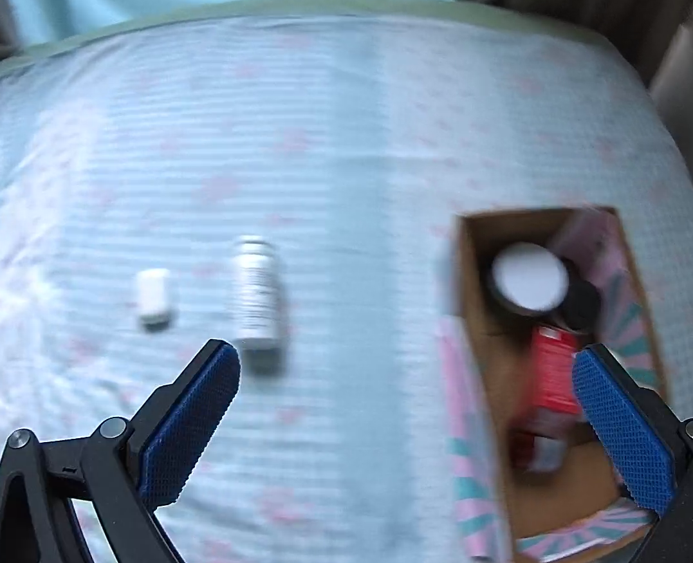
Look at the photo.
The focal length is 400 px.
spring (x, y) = Spring not found
measured distance the spot at pixel <475, 80> to the white bottle seen at <257, 299> = 437 mm
the spot at pixel <354, 354> distance from the white-lidded jar seen at <526, 276> = 183 mm
